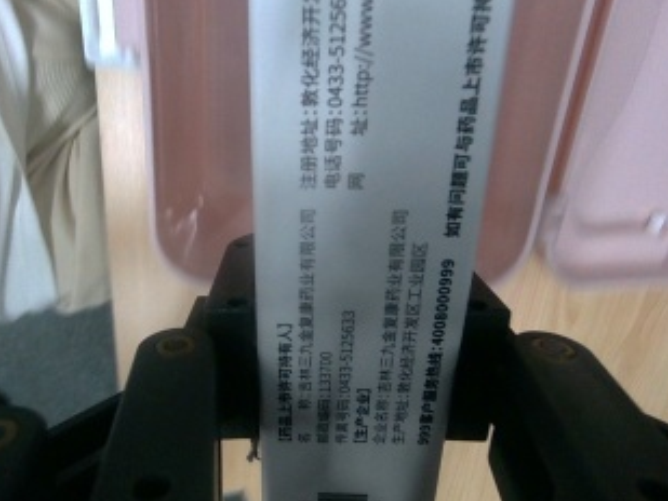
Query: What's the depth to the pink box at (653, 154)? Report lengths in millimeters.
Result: 337
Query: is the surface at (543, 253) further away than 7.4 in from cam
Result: Yes
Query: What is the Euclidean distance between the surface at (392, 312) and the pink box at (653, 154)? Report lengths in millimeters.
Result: 343
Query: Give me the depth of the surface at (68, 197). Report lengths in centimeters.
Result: 33.4
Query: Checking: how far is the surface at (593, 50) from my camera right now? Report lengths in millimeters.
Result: 302
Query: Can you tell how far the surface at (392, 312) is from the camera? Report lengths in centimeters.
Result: 7.2
